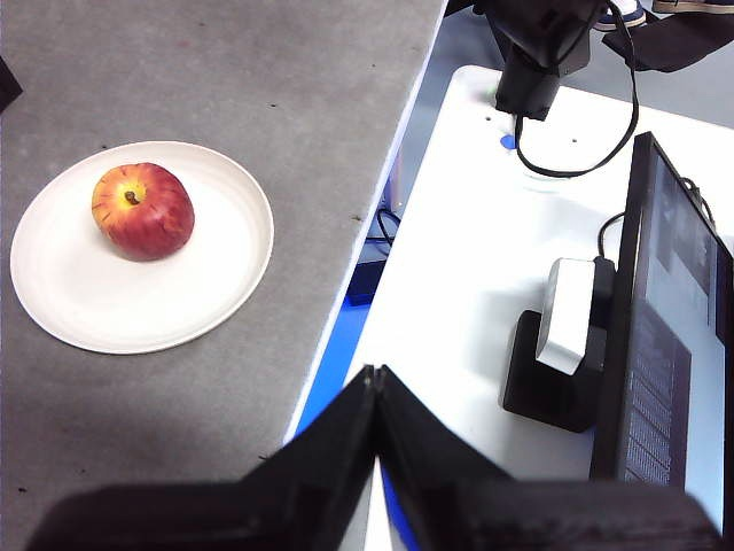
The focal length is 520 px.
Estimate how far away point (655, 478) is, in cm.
28.5
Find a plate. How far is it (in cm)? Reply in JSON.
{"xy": [100, 301], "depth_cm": 41.2}
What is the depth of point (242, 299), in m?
0.409
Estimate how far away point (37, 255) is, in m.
0.415
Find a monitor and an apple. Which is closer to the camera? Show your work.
Monitor: pixel (663, 421), depth ≈ 30.4 cm
Apple: pixel (141, 203), depth ≈ 40.2 cm
Depths: 30.4 < 40.2
Closer to the camera: monitor
